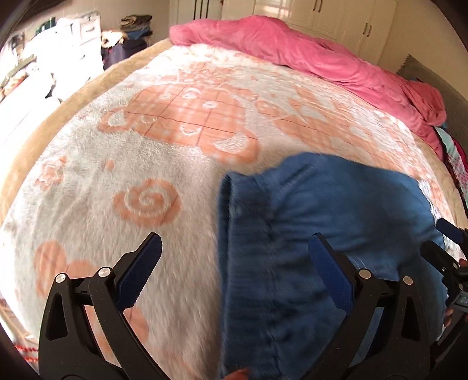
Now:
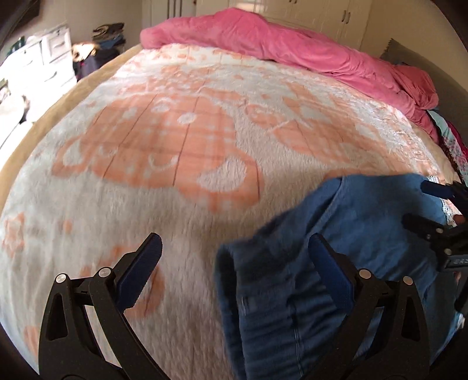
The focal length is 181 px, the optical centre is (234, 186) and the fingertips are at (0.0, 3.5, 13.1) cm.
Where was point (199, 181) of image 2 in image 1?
[215, 144]
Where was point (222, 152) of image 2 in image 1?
[233, 129]
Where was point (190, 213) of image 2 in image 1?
[206, 162]
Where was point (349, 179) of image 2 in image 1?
[325, 156]
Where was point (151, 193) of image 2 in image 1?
[180, 148]
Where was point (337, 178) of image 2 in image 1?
[314, 153]
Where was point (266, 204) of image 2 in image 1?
[259, 164]
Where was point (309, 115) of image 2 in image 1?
[307, 113]
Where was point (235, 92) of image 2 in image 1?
[249, 90]
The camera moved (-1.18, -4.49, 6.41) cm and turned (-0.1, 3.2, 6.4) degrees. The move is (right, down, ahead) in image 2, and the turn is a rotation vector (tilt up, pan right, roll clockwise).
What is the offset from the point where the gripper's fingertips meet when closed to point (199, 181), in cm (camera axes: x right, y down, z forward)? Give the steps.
Match in image 1: (215, 144)
Lens distortion: small
With the camera's turn undone = (215, 144) rotated by (0.1, -3.2, -6.4) degrees = (200, 146)
Shift in y = 146 - 181 = -35 px
Pixels from centre = 146 - 186 = -40 px
Depth = (focal length * move down - pixels from centre * move ahead) / shift = (181 * (-4.49) - (-40) * 6.41) / (-35) = (-812.69 - (-256.4)) / (-35) = -556.29 / (-35) = 15.9 cm
Right of the camera = (x - centre x) * depth / focal length = (199 - 234) * 15.9 / 181 = -3.1 cm
Down from the camera = (y - centre y) * depth / focal length = (181 - 186) * 15.9 / 181 = -0.4 cm
Offset = (right, down, depth) - fingertips = (-3.1, -0.4, 15.9) - (0.0, 3.5, 13.1) = (-3.1, -3.9, 2.8) cm
Between the fingers? no
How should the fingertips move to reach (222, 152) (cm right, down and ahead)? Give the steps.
Match in image 1: (233, 129)
Lens distortion: too large to triangulate
Estimated depth ~ 18.0 cm
Right of the camera = (x - centre x) * depth / focal length = (222 - 234) * 18.0 / 181 = -1.2 cm
Down from the camera = (y - centre y) * depth / focal length = (152 - 186) * 18.0 / 181 = -3.4 cm
Offset = (right, down, depth) - fingertips = (-1.2, -3.4, 18.0) - (0.0, 3.5, 13.1) = (-1.2, -6.9, 4.9) cm
Between the fingers? no
